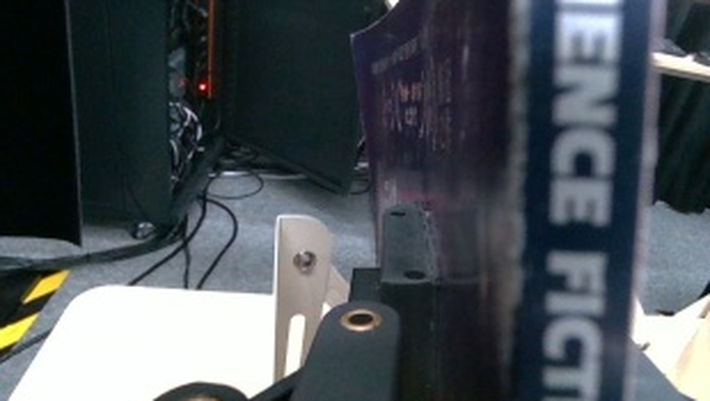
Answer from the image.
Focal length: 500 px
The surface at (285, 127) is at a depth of 72.0 in.
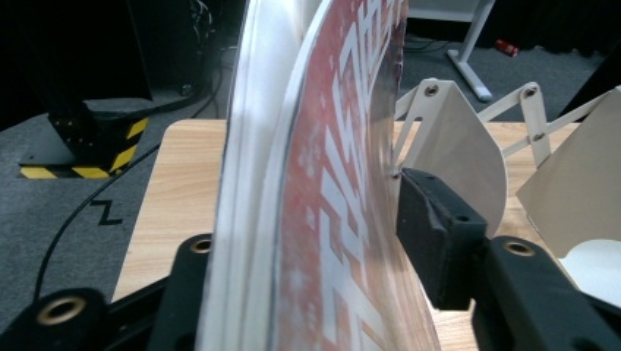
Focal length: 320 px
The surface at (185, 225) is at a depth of 11.7 in.
